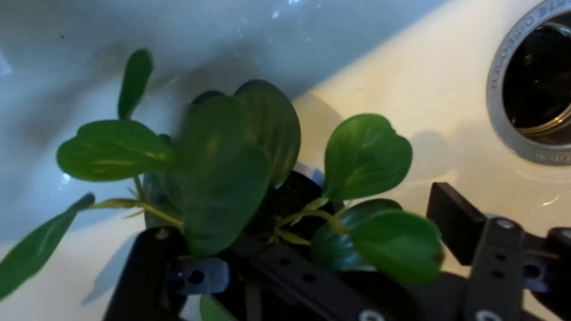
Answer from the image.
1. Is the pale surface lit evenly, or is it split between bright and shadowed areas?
It is split, with a warm bright area and a bluish shadowed area.
2. For this image, is the point seen at (446, 80) less than 50 centimetres away from the camera? (yes/no)
Yes.
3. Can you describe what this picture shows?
A leafy green plant sits in a pale basin near a round metal-rimmed opening, with dark gripper parts along the bottom edge.
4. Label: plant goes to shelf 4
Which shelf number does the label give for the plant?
The label gives shelf 4.
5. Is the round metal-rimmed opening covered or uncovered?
It is uncovered.
6. In this picture, how far from the camera is the drain seen at (494, 88)?
About 21.2 centimetres.
